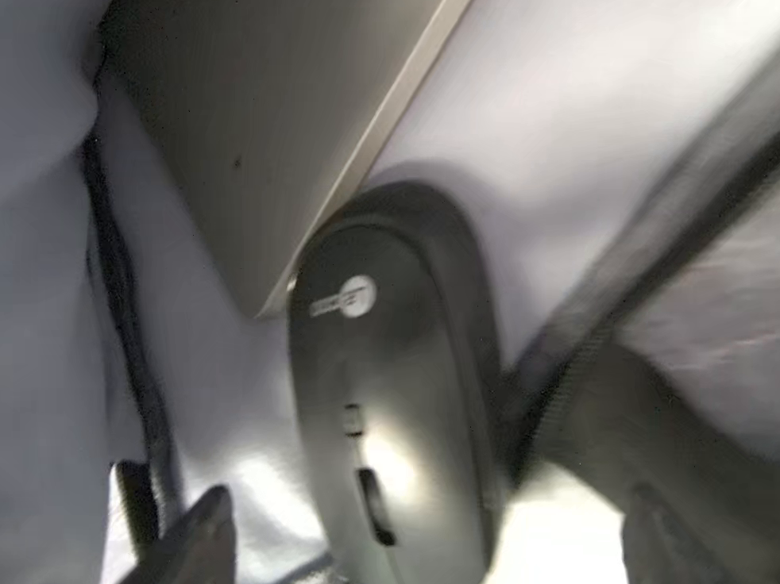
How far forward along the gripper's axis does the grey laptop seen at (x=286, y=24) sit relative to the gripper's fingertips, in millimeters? 109 mm
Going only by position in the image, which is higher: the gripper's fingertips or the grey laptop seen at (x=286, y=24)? the grey laptop seen at (x=286, y=24)
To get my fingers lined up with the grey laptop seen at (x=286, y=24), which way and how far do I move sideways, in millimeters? 42 mm left
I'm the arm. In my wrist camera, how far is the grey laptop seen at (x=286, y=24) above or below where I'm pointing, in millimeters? 65 mm up
